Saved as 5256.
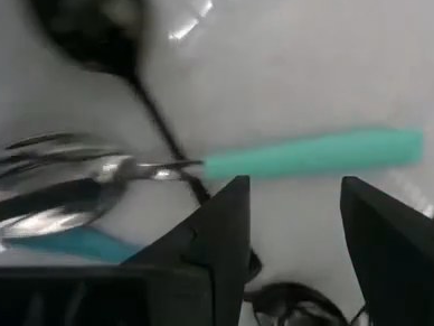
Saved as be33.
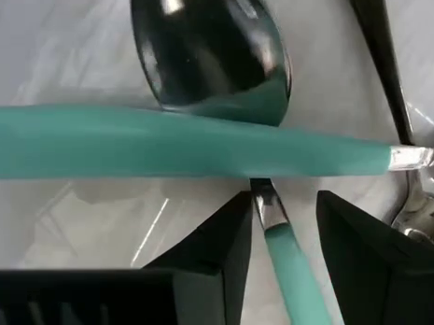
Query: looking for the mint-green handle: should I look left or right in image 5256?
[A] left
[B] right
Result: B
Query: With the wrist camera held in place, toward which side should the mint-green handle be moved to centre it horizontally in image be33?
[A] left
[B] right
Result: B
